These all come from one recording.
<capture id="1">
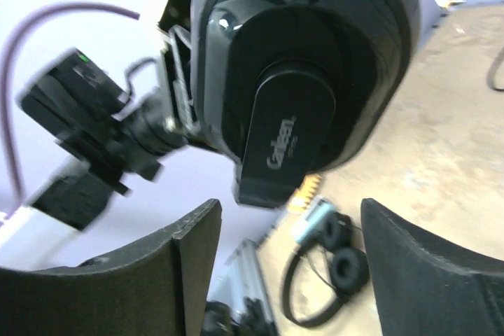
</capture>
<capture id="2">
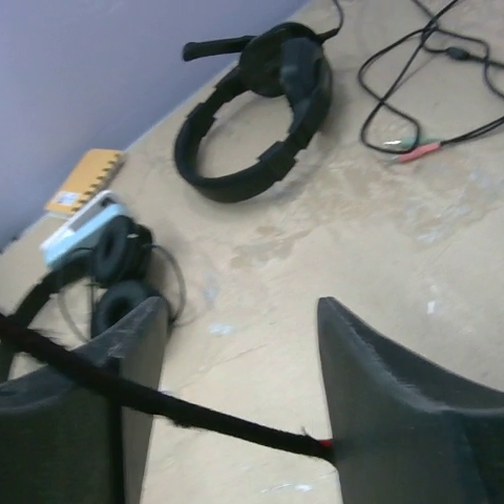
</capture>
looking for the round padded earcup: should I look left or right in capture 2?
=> left
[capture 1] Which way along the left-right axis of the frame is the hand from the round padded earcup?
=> left
